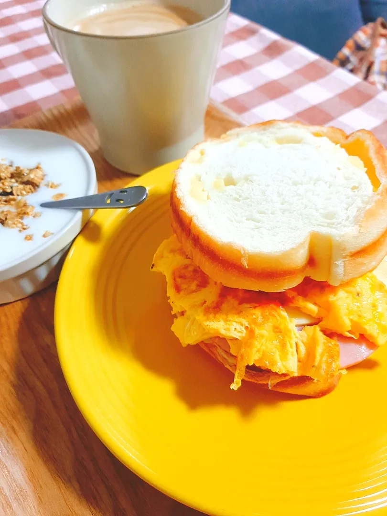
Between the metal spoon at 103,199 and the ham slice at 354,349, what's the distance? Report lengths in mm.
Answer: around 140 millimeters
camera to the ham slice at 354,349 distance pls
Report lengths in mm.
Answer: around 255 millimeters
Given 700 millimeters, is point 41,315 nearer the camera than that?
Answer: yep
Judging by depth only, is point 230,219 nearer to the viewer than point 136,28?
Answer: yep
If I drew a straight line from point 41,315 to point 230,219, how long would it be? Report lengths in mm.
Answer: around 105 millimeters
